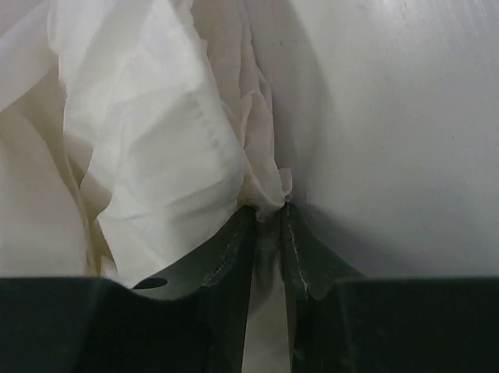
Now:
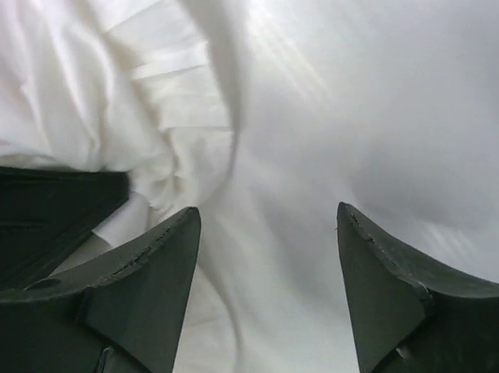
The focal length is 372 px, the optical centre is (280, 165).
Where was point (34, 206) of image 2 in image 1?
moved
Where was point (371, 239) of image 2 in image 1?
on the gripper
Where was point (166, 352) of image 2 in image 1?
on the gripper
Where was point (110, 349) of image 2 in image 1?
on the gripper
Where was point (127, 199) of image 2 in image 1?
moved
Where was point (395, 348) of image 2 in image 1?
on the gripper
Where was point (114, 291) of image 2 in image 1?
on the gripper
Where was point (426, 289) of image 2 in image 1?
on the gripper
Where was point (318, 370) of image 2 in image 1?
out of view
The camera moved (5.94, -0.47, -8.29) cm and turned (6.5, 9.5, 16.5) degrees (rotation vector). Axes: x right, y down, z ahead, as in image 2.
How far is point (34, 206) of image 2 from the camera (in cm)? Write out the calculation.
Same point in image 1: it moved, so can't triangulate
Depth by eye ≈ 15.7 cm
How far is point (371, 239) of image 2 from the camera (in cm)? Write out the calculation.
Same point in image 1: it moves with the camera, so can't triangulate
Depth by eye ≈ 10.4 cm
